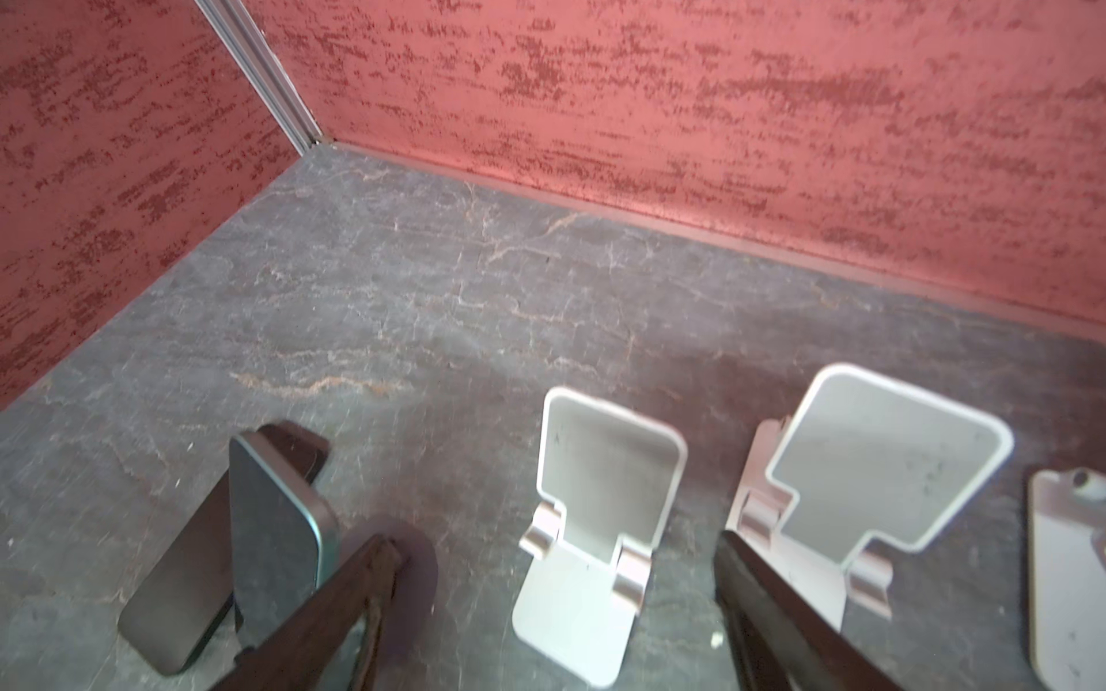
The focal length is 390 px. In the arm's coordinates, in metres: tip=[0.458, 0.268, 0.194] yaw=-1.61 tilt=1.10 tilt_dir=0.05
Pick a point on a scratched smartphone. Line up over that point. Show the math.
Scratched smartphone: pixel (178, 606)
Going straight down, the gripper lands at: (590, 604)
Error right in the image ≈ -0.280 m
Error up in the image ≈ 0.002 m
Image right, in the arm's axes = (cos(yaw), sin(yaw)) = (cos(-1.61), sin(-1.61)) = (-0.039, -0.999)
Image up, in the arm's axes = (-sin(yaw), cos(yaw)) = (0.999, -0.039)
Move = error right × image right + error up × image up = -0.280 × (-0.039, -0.999) + 0.002 × (0.999, -0.039) = (0.013, 0.280) m
Goal = tip + move = (0.458, 0.268) + (0.013, 0.280) = (0.471, 0.548) m
Distance to move = √(0.013² + 0.280²) = 0.280 m
Lined up already (within 0.02 m)? 0.280 ≥ 0.02, so no
